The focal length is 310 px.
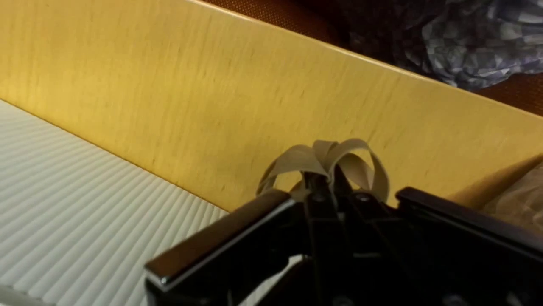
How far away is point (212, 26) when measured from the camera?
236 millimetres

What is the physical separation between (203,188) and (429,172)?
7.82 inches

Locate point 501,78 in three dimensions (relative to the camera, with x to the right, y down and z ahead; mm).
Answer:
(225, -73, 305)

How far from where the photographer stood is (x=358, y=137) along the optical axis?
26.0cm

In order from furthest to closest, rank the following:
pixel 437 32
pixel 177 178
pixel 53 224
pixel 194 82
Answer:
pixel 437 32 → pixel 177 178 → pixel 194 82 → pixel 53 224

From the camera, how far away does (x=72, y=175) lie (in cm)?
21.3

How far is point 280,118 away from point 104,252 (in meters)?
0.155

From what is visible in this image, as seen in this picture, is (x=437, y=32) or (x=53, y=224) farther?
(x=437, y=32)

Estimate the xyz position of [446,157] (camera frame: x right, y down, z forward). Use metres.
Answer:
(0.148, 0.003, 0.264)

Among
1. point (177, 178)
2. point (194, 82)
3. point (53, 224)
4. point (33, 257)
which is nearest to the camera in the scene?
point (33, 257)

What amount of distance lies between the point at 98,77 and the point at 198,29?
0.092 meters

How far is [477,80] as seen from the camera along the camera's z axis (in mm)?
309

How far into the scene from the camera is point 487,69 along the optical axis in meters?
0.291

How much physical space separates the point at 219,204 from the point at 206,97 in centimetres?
9.7

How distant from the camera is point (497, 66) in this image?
28.5cm

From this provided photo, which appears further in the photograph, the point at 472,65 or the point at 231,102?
the point at 472,65

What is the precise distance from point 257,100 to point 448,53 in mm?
206

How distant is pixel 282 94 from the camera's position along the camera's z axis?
0.821 ft

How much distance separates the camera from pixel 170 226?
0.727 feet

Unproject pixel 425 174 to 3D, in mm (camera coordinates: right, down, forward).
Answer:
(133, 18, 269)

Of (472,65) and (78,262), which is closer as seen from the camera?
(78,262)

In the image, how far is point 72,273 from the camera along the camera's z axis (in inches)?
5.91

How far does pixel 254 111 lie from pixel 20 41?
0.629ft
